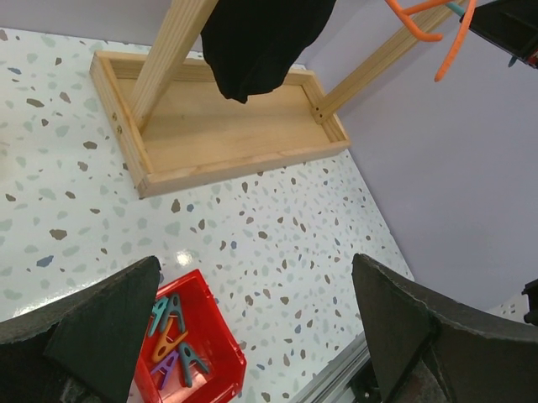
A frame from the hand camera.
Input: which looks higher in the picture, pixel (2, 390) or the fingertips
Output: the fingertips
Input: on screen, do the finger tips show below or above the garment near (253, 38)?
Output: below
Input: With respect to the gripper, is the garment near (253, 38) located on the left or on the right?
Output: left
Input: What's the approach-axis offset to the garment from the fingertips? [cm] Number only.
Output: 34
